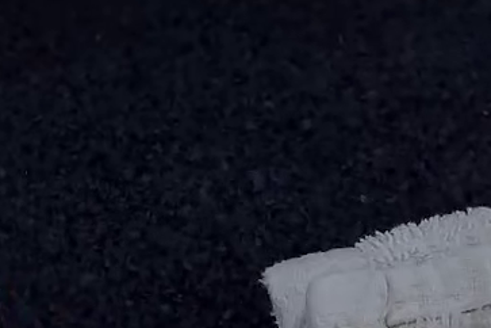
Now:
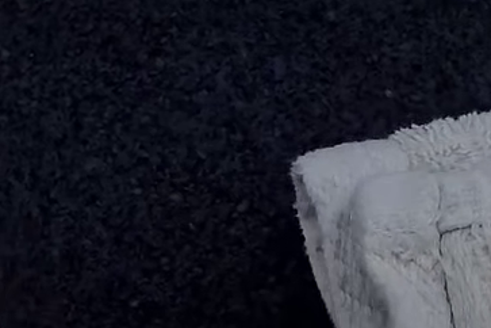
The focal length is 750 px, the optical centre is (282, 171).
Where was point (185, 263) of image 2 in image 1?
out of view
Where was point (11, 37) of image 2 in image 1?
[6, 155]
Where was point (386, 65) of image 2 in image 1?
[360, 171]
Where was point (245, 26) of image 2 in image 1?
[225, 139]
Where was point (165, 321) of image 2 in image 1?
out of view
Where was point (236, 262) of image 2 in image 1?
out of view
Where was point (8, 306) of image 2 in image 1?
out of view
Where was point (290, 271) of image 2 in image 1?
out of view
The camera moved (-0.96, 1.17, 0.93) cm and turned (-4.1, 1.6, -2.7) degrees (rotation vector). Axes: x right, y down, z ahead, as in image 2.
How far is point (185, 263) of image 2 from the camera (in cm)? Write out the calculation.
In image 1: out of view, so can't triangulate
Depth by eye: about 14.8 cm
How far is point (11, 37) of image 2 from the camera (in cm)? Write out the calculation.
In image 1: (6, 155)
Lens distortion: too large to triangulate
Depth by eye: about 16.2 cm
